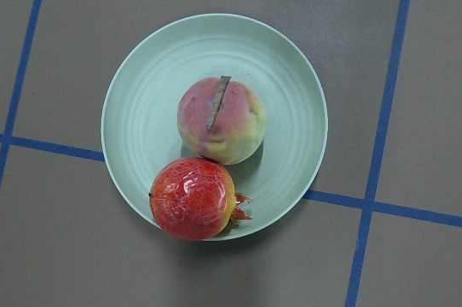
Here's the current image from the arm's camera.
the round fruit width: 3in
